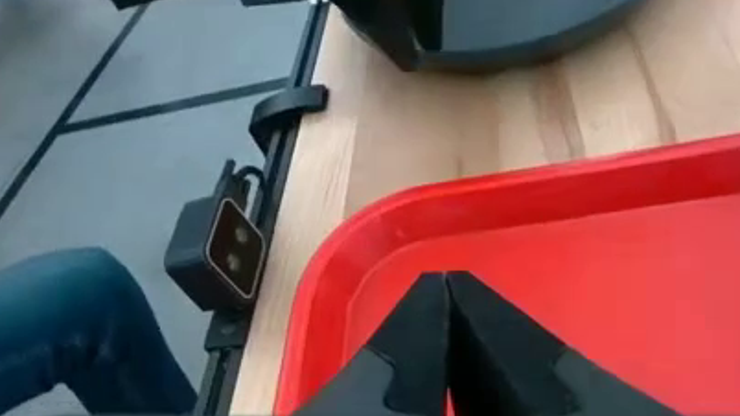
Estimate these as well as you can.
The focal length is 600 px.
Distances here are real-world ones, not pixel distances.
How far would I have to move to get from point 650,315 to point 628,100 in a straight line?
Approximately 141 millimetres
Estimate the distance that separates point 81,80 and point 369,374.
Approximately 2905 millimetres
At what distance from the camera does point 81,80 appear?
Approximately 2613 millimetres
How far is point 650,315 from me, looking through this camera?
Approximately 246 millimetres
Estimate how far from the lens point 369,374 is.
Approximately 66 millimetres
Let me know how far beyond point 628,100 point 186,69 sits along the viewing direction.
Approximately 2028 millimetres
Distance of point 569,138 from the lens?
Approximately 329 millimetres
